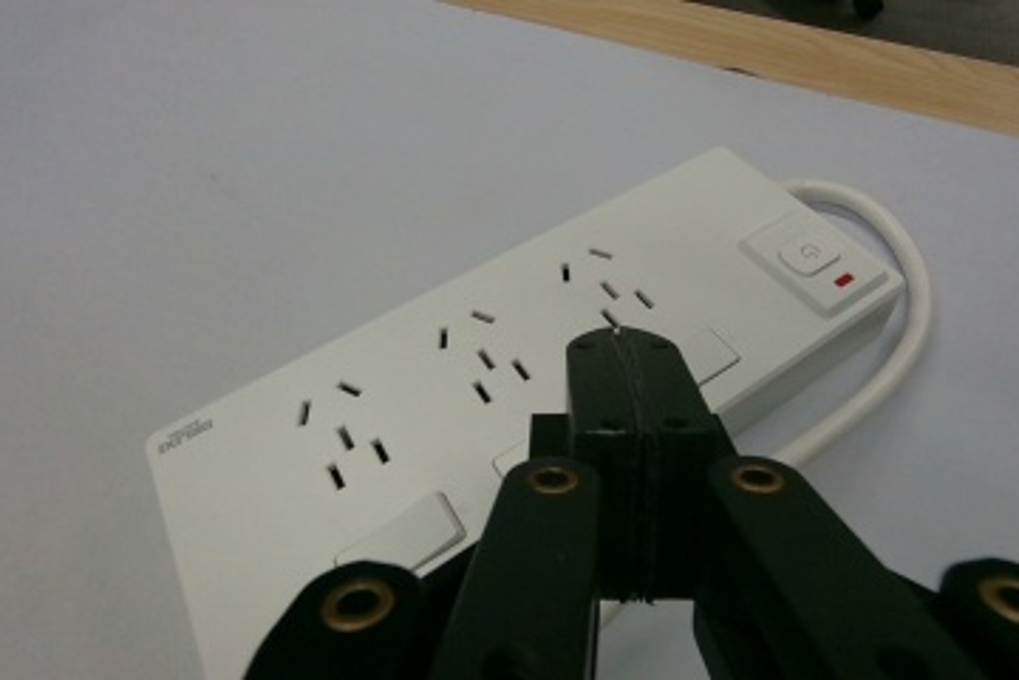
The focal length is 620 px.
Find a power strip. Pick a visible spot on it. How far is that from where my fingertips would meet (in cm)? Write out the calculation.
Where the fingertips would meet: pixel (613, 375), depth ~ 11.2 cm
Power strip: pixel (338, 466), depth ~ 16.3 cm
Forward = object depth - fingertip depth = 16.3 - 11.2 = 5.1 cm
Right of the fingertips ~ -6.9 cm
Down from the fingertips ~ 2.7 cm
Distance = sqrt(forward**2 + right**2 + down**2) = sqrt(5.1**2 + (-6.9)**2 + 2.7**2) = 9.0 cm
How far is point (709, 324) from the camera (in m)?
0.182
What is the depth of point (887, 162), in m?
0.260
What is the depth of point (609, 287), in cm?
19.3
